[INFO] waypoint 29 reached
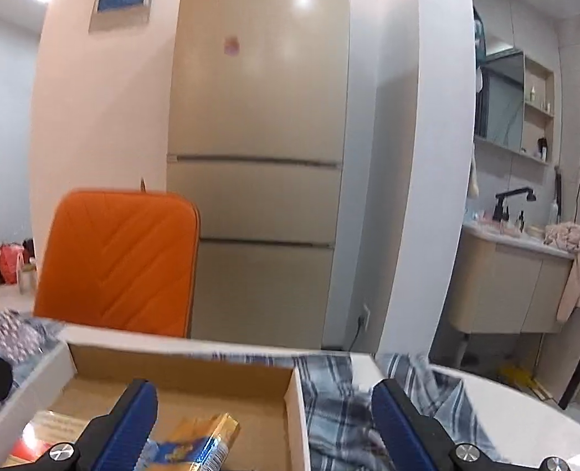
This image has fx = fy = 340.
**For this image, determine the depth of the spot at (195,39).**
34 inches

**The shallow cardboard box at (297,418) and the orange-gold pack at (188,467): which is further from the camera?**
the shallow cardboard box

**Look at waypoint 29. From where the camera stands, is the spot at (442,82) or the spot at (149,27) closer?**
the spot at (442,82)

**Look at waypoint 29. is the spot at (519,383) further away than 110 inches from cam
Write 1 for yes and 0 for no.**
0

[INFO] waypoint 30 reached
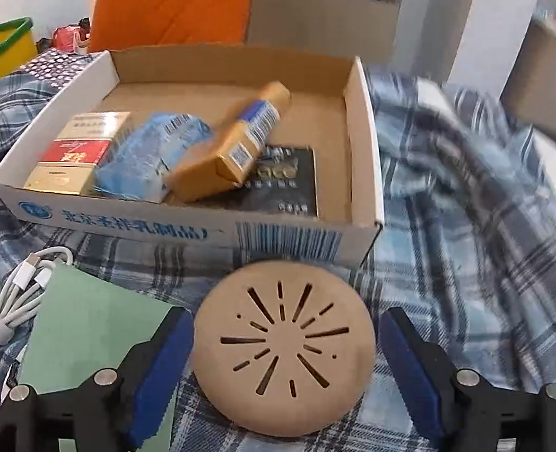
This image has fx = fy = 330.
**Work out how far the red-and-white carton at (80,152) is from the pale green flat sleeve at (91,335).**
5 inches

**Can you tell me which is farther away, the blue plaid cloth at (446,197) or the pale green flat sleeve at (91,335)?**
the blue plaid cloth

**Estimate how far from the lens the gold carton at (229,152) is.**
6 inches

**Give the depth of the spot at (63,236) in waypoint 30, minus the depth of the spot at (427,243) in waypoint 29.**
-37 inches

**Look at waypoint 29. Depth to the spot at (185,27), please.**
34 inches

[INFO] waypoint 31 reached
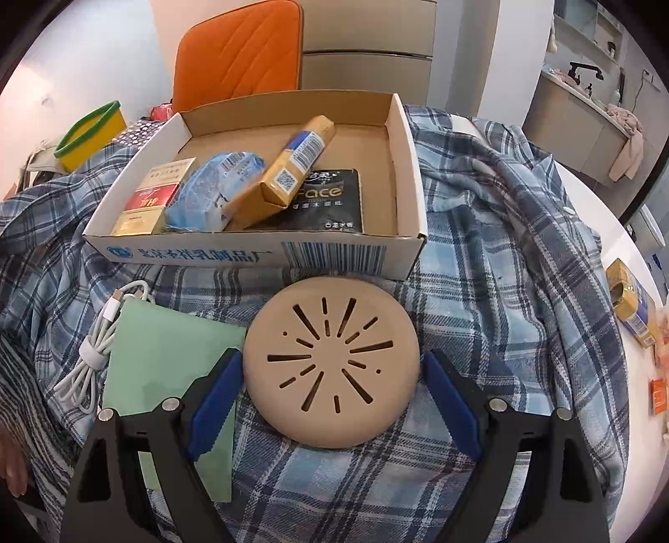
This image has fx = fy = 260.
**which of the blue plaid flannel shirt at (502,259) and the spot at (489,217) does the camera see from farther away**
the spot at (489,217)

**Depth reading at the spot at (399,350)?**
4 inches

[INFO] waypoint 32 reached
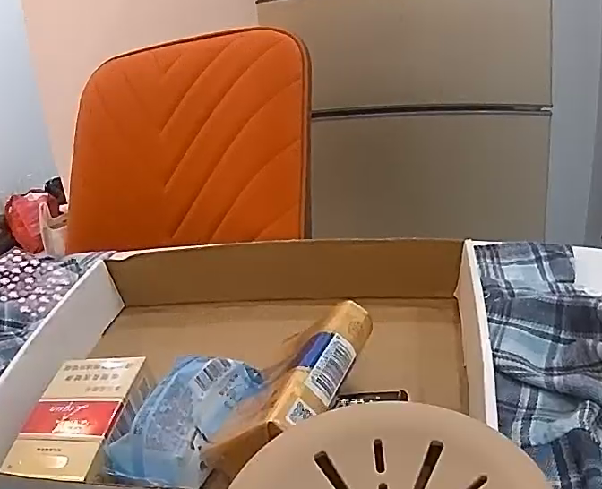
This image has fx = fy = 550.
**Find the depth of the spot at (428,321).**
12 inches

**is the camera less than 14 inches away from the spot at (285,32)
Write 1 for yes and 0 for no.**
0

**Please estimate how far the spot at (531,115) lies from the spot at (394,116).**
10 inches

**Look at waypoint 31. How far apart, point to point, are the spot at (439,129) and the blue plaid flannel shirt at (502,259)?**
7 inches

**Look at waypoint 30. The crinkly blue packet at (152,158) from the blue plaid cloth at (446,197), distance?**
8 inches

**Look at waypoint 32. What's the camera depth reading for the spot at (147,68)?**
22 inches

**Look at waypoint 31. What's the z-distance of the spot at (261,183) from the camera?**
5 inches

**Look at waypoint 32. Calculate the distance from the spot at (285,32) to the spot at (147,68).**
7 inches

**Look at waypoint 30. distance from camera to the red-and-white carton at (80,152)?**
7 inches

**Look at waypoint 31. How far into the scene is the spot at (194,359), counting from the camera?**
4 inches

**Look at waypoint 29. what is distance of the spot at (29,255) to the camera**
85 inches

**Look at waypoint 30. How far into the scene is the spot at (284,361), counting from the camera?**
5 inches

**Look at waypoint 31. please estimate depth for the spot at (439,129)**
9 inches

